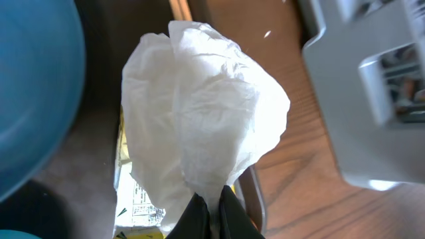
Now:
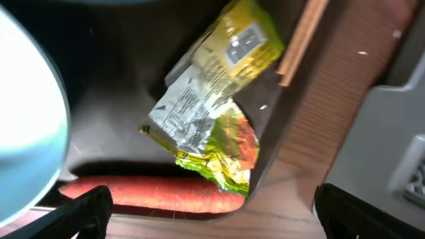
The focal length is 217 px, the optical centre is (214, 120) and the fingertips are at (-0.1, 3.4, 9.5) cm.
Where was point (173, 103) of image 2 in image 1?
[131, 201]
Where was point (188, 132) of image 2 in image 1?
[161, 211]
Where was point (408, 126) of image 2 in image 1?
[349, 63]
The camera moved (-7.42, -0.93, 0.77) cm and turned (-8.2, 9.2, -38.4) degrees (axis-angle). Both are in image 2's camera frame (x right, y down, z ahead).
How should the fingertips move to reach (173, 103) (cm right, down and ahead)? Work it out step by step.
Match in image 1: (131, 201)
Lens distortion: small
With the camera's turn undone = (131, 201) rotated by (8.2, -9.2, 38.4) degrees = (67, 91)
Shift in x = 67 - 173 = -106 px
Pixels from centre = 67 - 214 = -147 px
Depth = (focal length * move right - pixels from centre * move ahead) / shift = (217 * (-7.42) - (-147) * 0.77) / (-106) = (-1610.14 - (-113.19)) / (-106) = -1496.95 / (-106) = 14.1 cm
Right of the camera = (x - centre x) * depth / focal length = (173 - 214) * 14.1 / 217 = -2.7 cm
Down from the camera = (y - centre y) * depth / focal length = (103 - 120) * 14.1 / 217 = -1.1 cm
Offset = (right, down, depth) - fingertips = (-2.7, -1.1, 14.1) - (-0.1, 3.4, 9.5) = (-2.6, -4.5, 4.6) cm
Between the fingers? no
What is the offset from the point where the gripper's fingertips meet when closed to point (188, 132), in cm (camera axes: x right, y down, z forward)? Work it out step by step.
Match in image 1: (161, 211)
Lens distortion: small
With the camera's turn undone = (161, 211) rotated by (8.2, -9.2, 38.4) degrees = (89, 119)
Shift in x = 89 - 188 = -99 px
Pixels from centre = 89 - 214 = -125 px
Depth = (focal length * move right - pixels from centre * move ahead) / shift = (217 * (-7.42) - (-125) * 0.77) / (-99) = (-1610.14 - (-96.25)) / (-99) = -1513.89 / (-99) = 15.3 cm
Right of the camera = (x - centre x) * depth / focal length = (188 - 214) * 15.3 / 217 = -1.8 cm
Down from the camera = (y - centre y) * depth / focal length = (132 - 120) * 15.3 / 217 = 0.8 cm
Offset = (right, down, depth) - fingertips = (-1.8, 0.8, 15.3) - (-0.1, 3.4, 9.5) = (-1.7, -2.6, 5.8) cm
Between the fingers? no
